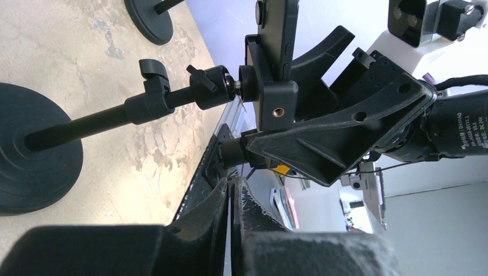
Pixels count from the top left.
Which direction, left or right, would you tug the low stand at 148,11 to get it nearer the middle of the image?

right

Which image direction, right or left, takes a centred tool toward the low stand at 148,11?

left

